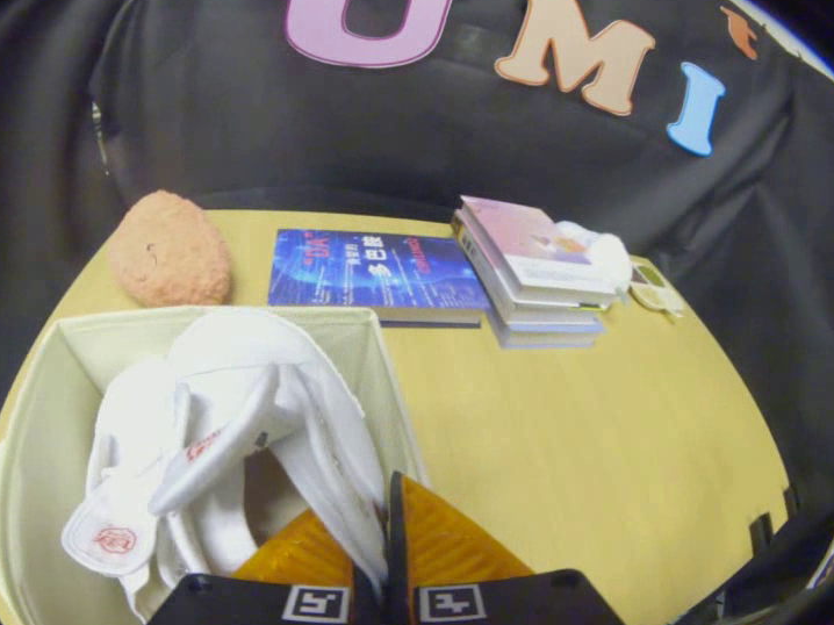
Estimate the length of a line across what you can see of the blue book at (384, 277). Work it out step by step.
True size: about 25.5 cm
Edge pixels: (272, 271), (478, 283)
Size in the image = sqrt((478 - 272)^2 + (283 - 271)^2) = 206 px
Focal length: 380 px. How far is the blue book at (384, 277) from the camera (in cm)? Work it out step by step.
Depth = focal length * true size / size in the image = 380 * 25.5 / 206 = 47.0 cm
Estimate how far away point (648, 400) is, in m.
0.433
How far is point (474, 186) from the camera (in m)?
0.703
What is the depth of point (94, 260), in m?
0.422
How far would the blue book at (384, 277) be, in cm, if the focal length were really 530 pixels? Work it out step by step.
Depth = focal length * true size / size in the image = 530 * 25.5 / 206 = 65.6 cm
